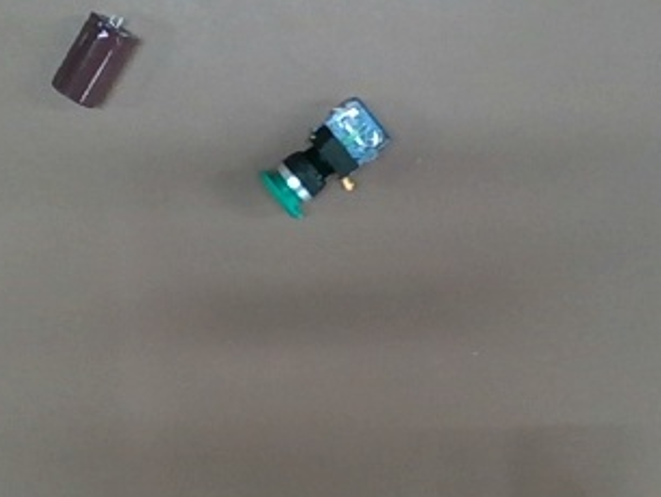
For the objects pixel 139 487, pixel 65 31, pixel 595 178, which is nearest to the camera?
pixel 65 31

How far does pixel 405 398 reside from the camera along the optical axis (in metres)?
0.572

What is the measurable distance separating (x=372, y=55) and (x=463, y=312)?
17.8 cm

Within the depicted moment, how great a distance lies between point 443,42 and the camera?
0.517 metres

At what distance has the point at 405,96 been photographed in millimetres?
524

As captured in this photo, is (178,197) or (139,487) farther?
(139,487)

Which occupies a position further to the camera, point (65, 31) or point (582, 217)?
point (582, 217)

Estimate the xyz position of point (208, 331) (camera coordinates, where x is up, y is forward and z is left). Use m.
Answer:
(-0.055, 0.556, 0.082)

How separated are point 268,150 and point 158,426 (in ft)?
0.674

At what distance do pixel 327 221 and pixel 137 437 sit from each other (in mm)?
200

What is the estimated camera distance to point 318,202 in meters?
0.538

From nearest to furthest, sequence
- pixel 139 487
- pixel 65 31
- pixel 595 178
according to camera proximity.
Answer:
pixel 65 31 → pixel 595 178 → pixel 139 487

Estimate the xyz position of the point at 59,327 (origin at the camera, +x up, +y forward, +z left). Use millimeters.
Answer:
(-53, 551, 182)

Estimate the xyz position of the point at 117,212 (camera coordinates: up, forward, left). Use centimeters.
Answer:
(2.3, 53.4, 13.8)

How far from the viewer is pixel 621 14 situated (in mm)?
518

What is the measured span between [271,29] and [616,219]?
252 mm

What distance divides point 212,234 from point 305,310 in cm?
7.9

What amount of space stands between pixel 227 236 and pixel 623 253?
0.844ft

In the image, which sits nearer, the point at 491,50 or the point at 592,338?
the point at 491,50

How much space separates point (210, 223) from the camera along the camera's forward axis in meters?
0.539

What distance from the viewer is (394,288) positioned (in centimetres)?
55.3

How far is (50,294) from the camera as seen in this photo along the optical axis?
1.791 feet

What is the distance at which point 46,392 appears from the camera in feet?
1.844
